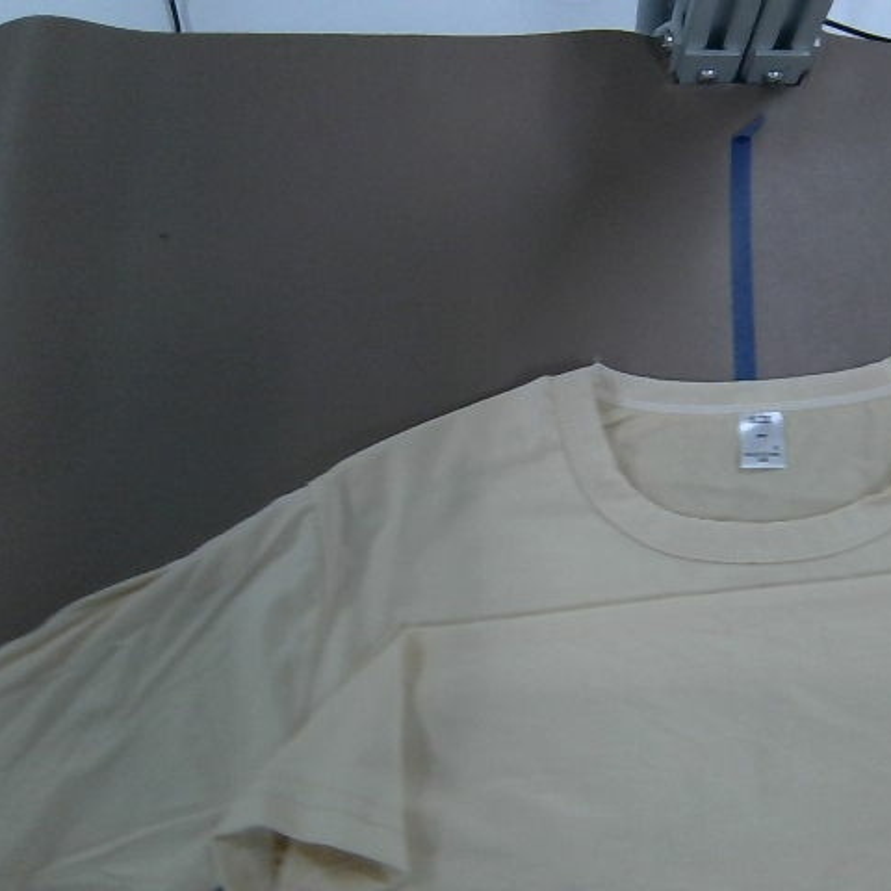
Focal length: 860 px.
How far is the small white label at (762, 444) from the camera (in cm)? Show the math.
True size ≈ 2.5 cm
Edge pixels: (762, 413), (762, 468)
Apparent size = 468 - 413 = 55 px
Distance from the camera = focal length × true size / apparent size = 860 × 2.5 / 55 = 39.1 cm
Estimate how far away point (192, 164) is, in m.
0.42
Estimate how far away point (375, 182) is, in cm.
41.9
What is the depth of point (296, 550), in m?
0.37
